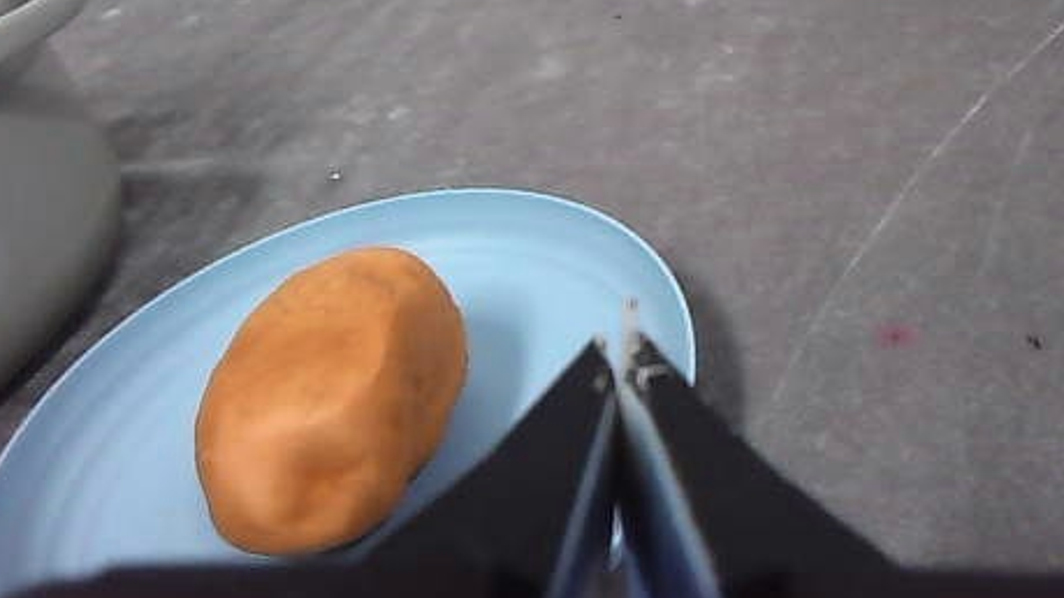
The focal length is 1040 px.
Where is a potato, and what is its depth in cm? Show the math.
Pixel: (332, 390)
Opposite edges: (230, 538), (425, 267)
Span in the image = √((425 − 230)² + (538 − 267)²) = 334 px
Physical span ≈ 8.3 cm
Distance from the camera = focal length × physical span ÷ span in the image = 1040 × 8.3 ÷ 334 = 25.8 cm
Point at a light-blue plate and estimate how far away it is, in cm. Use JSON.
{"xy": [89, 490], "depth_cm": 30.1}
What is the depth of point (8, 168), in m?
0.340
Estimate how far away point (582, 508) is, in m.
0.093
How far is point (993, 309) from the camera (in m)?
0.303
